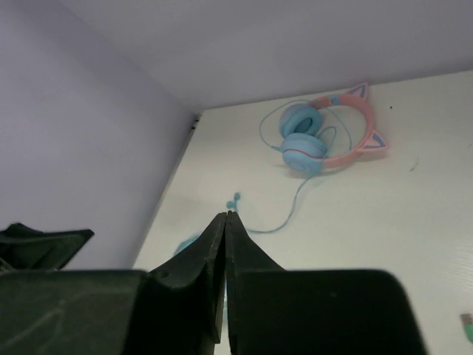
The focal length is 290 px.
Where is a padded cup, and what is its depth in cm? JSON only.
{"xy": [301, 118], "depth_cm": 58.0}
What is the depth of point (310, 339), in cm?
2.9
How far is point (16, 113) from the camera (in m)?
0.675
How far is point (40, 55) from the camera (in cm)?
69.9
